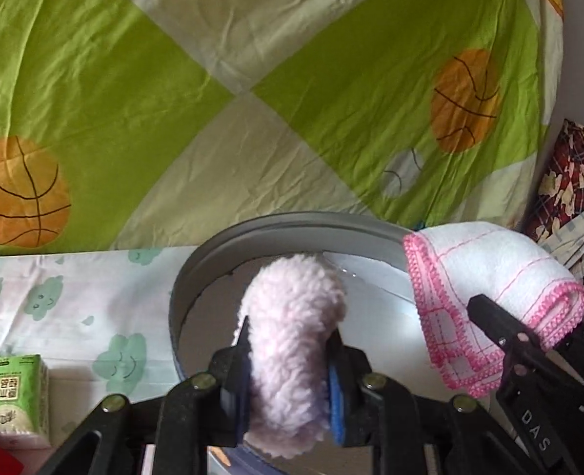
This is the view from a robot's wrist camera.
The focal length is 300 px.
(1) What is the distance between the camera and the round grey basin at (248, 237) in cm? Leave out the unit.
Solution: 28
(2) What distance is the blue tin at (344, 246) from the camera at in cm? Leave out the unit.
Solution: not visible
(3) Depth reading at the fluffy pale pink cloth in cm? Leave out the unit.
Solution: 9
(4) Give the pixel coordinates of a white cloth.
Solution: (487, 277)
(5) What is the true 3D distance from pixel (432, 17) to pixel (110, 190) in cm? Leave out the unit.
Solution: 42
